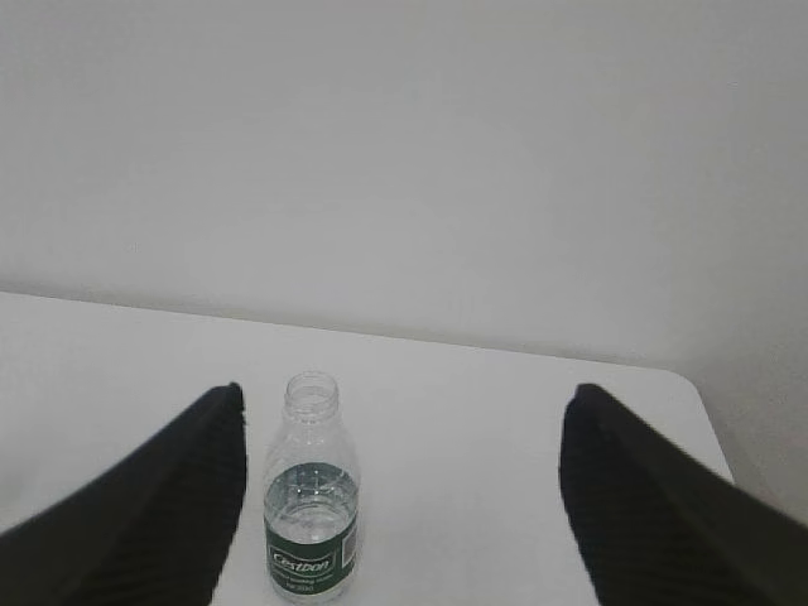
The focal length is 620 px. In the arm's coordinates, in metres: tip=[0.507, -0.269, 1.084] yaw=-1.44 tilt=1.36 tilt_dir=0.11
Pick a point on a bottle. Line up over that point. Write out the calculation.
Bottle: at (311, 504)
Going straight down, the gripper lands: below the image
Error right in the image: about -0.032 m
Error up in the image: about 0.129 m
Image right, in the arm's axes = (cos(yaw), sin(yaw)) = (cos(-1.44), sin(-1.44)) = (0.130, -0.991)
Image up, in the arm's axes = (-sin(yaw), cos(yaw)) = (0.991, 0.130)
Move = error right * image right + error up * image up = -0.032 * (0.130, -0.991) + 0.129 * (0.991, 0.130) = (0.124, 0.048) m
Target = tip + move = (0.507, -0.269) + (0.124, 0.048) = (0.631, -0.221) m
Distance to move = sqrt(0.124^2 + 0.048^2) = 0.133 m
Lined up already (within 0.02 m)? 0.133 >= 0.02, so no
